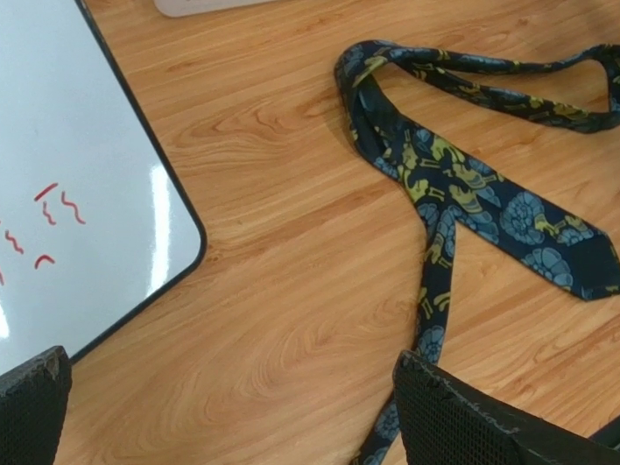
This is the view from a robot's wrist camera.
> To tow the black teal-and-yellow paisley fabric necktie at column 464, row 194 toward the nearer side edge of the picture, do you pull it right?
yes
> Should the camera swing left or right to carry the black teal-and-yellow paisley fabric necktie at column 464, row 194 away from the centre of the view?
left
